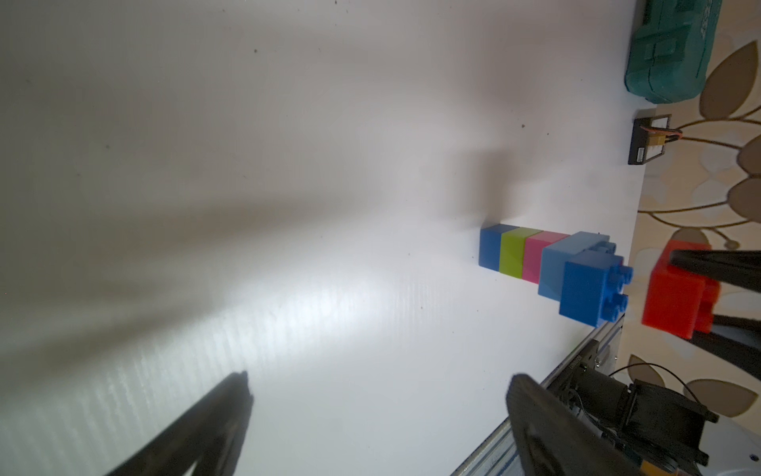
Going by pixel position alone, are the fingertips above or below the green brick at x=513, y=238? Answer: In the picture, the fingertips are below the green brick at x=513, y=238.
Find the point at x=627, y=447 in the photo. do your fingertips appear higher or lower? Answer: The fingertips are higher in the photo.
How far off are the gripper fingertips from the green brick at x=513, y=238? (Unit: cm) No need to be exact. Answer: It measures 16 centimetres.
